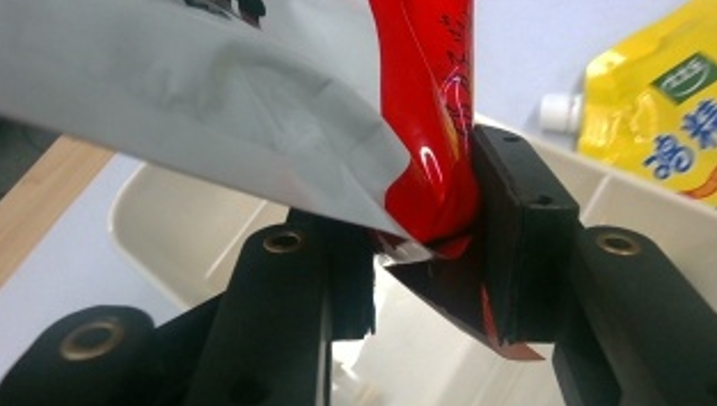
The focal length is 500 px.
<question>I want to know how far the red bag at [424, 60] is from the box at [188, 223]. No need to be exact.</question>
<answer>7 inches</answer>
<question>Say the depth of the spot at pixel [188, 67]. No need to be exact.</question>
<answer>2 inches</answer>
<question>Where along the depth axis is the red bag at [424, 60], counting from the camera? No need to be exact.</question>
<answer>4 inches</answer>
